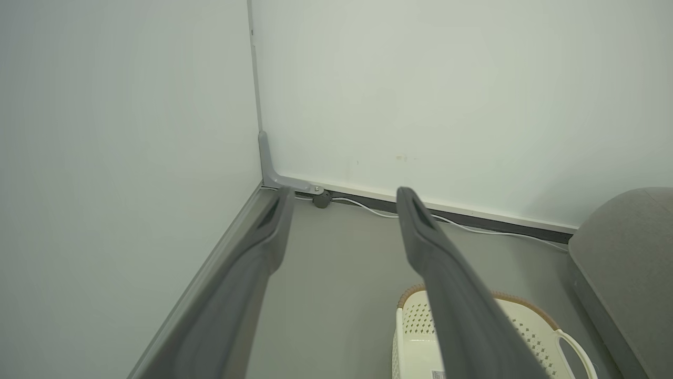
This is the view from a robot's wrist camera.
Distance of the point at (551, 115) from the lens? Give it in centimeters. 56.9 cm.
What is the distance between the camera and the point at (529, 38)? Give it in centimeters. 49.7 cm.
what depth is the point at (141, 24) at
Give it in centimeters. 29.1 cm.
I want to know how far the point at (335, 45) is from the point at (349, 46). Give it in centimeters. 3.1 cm.
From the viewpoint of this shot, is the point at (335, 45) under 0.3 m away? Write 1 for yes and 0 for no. 0
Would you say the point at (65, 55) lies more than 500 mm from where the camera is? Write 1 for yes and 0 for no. 0
